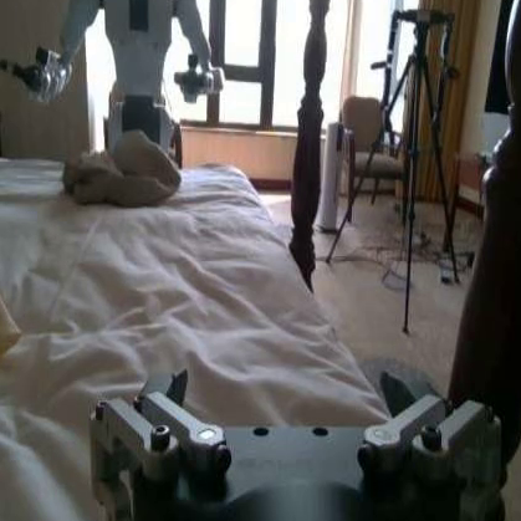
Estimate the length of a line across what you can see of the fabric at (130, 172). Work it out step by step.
True size: about 29.0 cm
Edges: (76, 200), (167, 155)
Apparent size = sqrt((167 - 76)^2 + (200 - 155)^2) = 102 px
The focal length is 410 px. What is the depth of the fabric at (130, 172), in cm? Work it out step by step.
Distance = focal length * true size / apparent size = 410 * 29.0 / 102 = 116.6 cm
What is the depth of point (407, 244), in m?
3.208
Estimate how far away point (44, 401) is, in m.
0.441
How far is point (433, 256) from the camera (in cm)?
298.8
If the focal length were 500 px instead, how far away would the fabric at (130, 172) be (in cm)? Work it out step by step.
Distance = focal length * true size / apparent size = 500 * 29.0 / 102 = 142.2 cm
